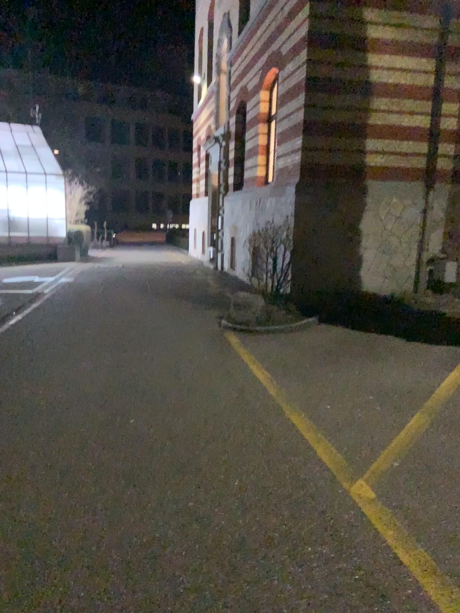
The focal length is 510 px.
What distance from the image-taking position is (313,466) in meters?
3.28

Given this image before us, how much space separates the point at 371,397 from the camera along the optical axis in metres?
4.53

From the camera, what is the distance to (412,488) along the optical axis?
9.94ft

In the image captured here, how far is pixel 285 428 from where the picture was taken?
3885 millimetres

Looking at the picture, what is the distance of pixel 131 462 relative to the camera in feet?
11.0

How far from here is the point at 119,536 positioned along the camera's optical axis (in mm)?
2559

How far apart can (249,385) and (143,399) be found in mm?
1046

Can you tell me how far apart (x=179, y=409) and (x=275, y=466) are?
128 cm

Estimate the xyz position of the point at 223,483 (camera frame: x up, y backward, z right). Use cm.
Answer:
(-111, -308, -4)

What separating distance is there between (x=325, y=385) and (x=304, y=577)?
2.71m

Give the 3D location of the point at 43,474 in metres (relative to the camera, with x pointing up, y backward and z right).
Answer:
(-1.10, -3.22, -1.18)

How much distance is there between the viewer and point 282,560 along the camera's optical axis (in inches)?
93.3

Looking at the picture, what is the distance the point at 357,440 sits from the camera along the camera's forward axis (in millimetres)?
3682

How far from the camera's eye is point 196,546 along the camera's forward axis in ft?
8.15

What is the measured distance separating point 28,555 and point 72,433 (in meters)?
1.45

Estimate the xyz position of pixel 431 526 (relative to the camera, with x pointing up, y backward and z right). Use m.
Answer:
(-1.17, -2.62, 1.04)
